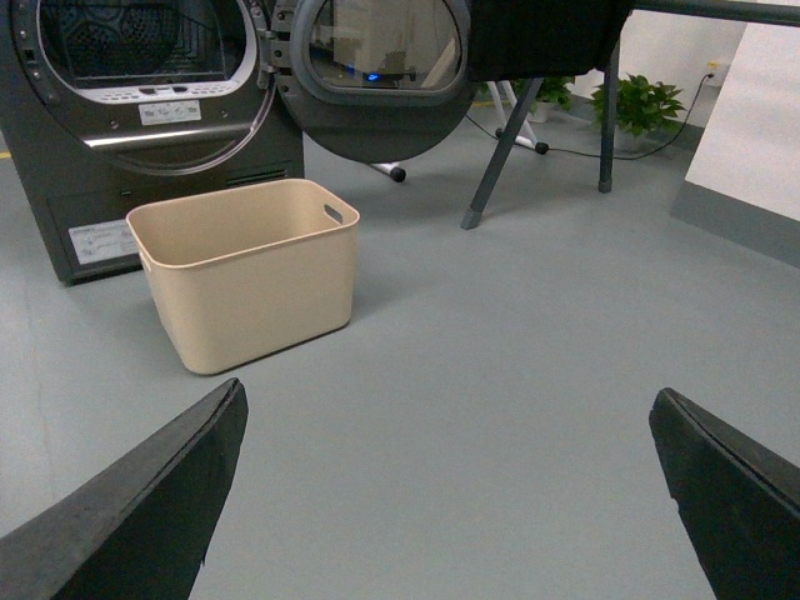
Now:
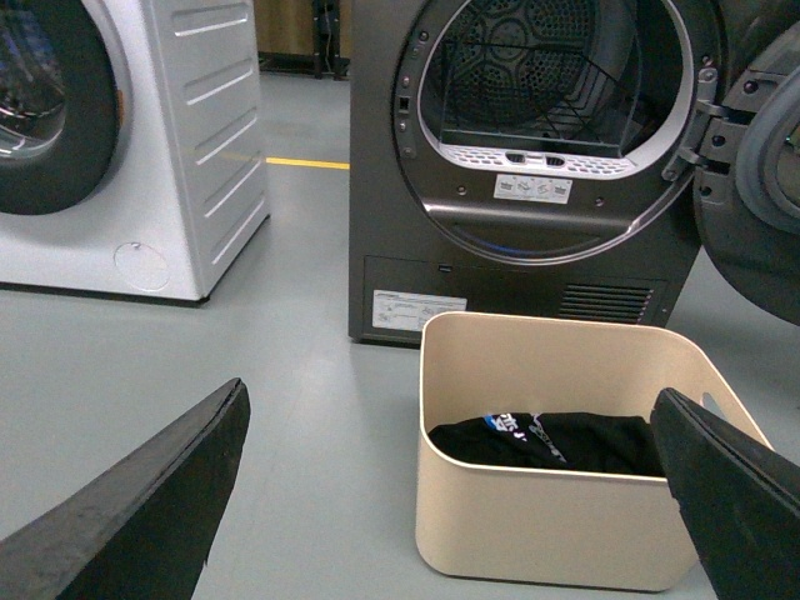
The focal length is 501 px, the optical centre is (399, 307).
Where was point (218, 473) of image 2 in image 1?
on the gripper
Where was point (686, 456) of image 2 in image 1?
on the gripper
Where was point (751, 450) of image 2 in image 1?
on the gripper
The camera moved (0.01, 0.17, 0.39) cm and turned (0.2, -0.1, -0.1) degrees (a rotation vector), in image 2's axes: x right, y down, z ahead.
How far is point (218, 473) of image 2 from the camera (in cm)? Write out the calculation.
Match in image 1: it moves with the camera, so can't triangulate
Depth ≈ 8.6 cm
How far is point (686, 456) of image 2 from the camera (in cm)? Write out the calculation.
Match in image 1: it moves with the camera, so can't triangulate
Depth ≈ 8.7 cm
